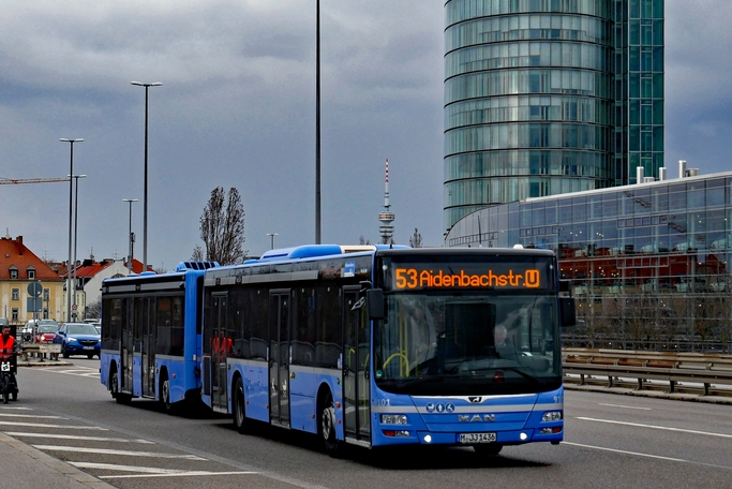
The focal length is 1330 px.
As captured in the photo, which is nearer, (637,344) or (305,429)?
(305,429)

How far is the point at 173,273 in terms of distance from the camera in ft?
81.8

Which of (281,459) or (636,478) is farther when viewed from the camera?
(281,459)

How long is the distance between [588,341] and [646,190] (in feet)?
60.2

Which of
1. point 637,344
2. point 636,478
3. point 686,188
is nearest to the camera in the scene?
point 636,478

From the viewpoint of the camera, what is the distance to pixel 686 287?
65856 millimetres

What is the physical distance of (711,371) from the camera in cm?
3095

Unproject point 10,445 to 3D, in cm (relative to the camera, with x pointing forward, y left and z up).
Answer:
(1732, 466, -264)

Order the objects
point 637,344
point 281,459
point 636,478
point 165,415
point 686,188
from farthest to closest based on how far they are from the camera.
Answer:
point 686,188
point 637,344
point 165,415
point 281,459
point 636,478

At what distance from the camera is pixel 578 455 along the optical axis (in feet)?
54.8

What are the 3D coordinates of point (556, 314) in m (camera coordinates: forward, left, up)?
(16.16, -2.31, -0.85)

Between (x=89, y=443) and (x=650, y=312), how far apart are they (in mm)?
41198

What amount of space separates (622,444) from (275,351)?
199 inches

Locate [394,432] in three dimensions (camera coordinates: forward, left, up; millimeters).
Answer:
(15354, -333, -2169)

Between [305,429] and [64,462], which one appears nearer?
[64,462]

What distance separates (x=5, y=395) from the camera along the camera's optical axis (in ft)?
91.4

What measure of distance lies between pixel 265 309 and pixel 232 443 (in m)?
2.15

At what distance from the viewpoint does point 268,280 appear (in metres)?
20.0

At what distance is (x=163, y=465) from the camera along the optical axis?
15.3m

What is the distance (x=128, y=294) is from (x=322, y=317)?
11330 mm

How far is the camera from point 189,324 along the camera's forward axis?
940 inches

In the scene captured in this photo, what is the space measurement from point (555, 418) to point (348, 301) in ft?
9.67

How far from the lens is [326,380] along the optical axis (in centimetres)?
1722
